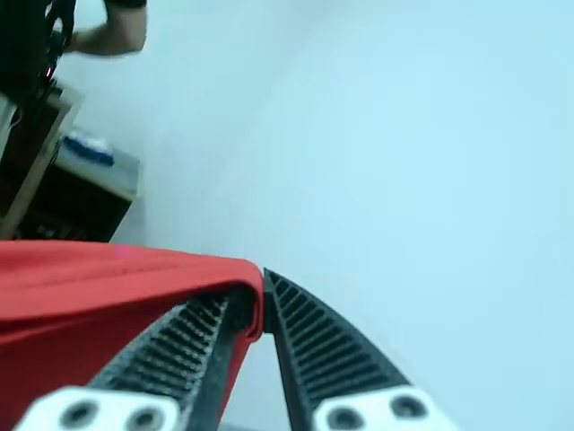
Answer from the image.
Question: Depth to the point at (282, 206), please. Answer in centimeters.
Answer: About 100.6cm from the camera.

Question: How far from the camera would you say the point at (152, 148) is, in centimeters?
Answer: That's 133.4cm.

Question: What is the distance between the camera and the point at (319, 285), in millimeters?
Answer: 875mm.

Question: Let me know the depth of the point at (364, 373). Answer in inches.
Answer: That's 3.4in.

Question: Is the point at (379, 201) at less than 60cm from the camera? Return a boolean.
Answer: False

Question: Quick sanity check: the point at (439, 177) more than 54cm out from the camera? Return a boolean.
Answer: True

